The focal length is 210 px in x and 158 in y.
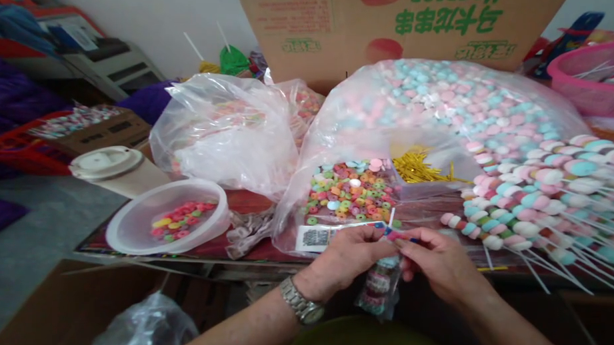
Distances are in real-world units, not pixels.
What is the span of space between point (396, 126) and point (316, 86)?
370 mm

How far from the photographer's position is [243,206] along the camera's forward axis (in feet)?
1.471

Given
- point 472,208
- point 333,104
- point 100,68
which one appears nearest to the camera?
point 472,208

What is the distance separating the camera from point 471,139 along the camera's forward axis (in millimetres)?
366

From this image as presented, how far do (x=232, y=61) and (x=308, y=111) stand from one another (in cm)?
162.3

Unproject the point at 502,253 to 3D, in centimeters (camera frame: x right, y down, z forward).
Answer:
(29.6, 16.4, 27.9)

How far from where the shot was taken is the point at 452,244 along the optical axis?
0.226 meters

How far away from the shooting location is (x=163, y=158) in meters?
0.496

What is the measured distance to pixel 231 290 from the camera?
89.9 centimetres

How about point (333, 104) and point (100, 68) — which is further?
point (100, 68)

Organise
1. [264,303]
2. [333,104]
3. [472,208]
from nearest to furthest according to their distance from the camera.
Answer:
[264,303]
[472,208]
[333,104]

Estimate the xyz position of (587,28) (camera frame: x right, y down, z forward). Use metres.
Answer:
(0.843, -0.584, 0.484)

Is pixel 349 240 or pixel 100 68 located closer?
pixel 349 240

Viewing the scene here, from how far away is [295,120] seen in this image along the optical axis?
485mm

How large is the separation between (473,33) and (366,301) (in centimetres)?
74.5

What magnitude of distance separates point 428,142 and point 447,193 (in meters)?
0.147

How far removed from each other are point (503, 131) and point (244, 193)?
54.3 cm

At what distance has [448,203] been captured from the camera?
0.366m

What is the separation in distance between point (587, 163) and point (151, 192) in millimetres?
667

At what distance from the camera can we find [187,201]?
0.476 m

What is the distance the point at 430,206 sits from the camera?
367 millimetres

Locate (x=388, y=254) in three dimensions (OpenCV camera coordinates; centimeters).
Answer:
(9.7, 12.9, 24.2)

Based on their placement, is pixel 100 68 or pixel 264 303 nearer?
pixel 264 303
